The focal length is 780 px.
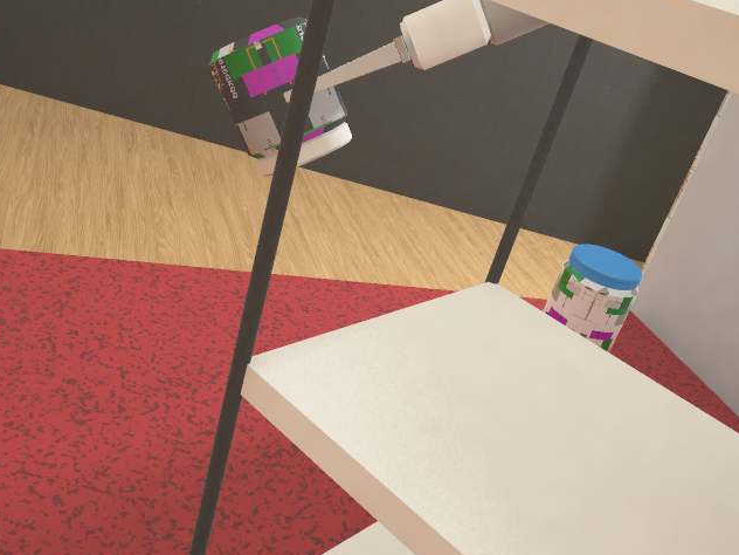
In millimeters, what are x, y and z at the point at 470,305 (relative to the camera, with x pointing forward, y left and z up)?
(456, -59, -16)

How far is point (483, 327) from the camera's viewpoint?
17.15 inches

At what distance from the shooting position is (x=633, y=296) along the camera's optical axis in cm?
80.4

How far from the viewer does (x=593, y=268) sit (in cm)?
79.1

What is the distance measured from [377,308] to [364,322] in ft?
1.507

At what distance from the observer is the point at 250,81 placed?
56.6cm

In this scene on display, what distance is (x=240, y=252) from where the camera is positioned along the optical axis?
2.513 m

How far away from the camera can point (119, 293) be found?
2.476 ft

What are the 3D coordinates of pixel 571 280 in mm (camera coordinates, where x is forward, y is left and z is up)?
(808, -207, -3)

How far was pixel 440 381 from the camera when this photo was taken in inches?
14.79

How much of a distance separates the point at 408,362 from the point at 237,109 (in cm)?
28.5

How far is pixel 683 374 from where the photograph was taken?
92.2cm

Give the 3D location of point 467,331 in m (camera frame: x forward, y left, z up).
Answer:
(0.426, -0.053, -0.030)

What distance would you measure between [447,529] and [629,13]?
18.5 cm

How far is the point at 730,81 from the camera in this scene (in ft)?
0.636
